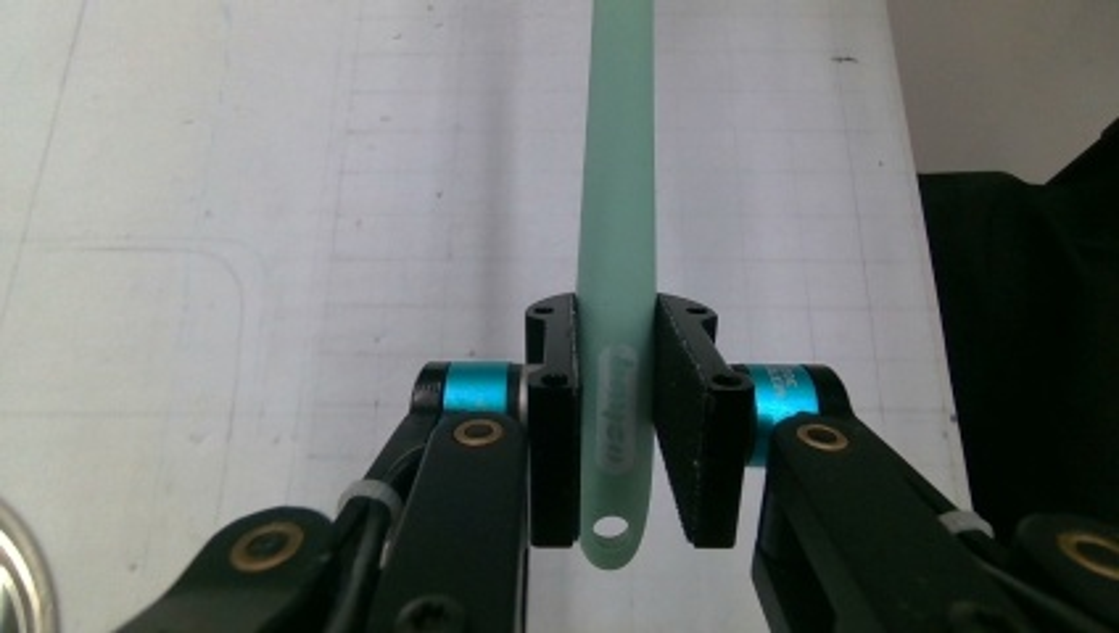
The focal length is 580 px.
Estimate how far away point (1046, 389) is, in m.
0.30
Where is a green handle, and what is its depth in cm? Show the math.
Position in the image: (616, 288)
Endpoints: (579, 284), (655, 284)
Span in the image = 655 - 579 = 76 px
Physical span ≈ 1.5 cm
Depth = focal length * physical span / span in the image = 580 * 1.5 / 76 = 11.4 cm
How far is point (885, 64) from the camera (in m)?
0.25
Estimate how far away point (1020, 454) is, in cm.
30.7
